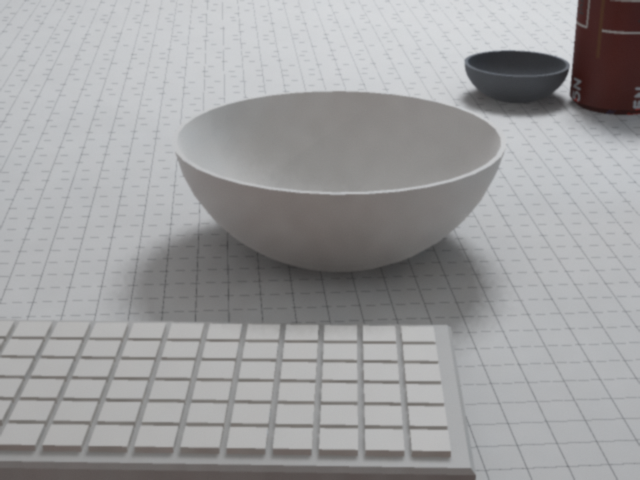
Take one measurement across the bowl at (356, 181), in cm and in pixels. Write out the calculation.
Real size ≈ 17.1 cm
Endpoints: (186, 181), (492, 181)
Size in pixels = 492 - 186 = 306 px
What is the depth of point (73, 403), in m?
0.515
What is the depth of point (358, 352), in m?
0.565
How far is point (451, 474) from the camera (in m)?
0.474
